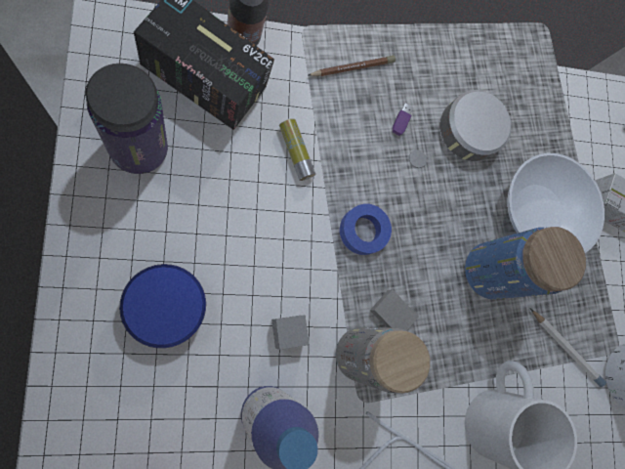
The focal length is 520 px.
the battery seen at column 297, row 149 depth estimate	0.594 metres
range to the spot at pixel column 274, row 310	0.578 metres
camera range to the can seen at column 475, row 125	0.635 metres
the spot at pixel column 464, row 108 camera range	0.636 metres
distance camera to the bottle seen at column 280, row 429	0.412 metres
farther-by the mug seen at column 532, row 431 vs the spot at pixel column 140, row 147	0.116 metres
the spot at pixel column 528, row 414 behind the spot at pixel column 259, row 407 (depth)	0.139 metres
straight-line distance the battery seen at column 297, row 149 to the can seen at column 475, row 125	0.225 metres
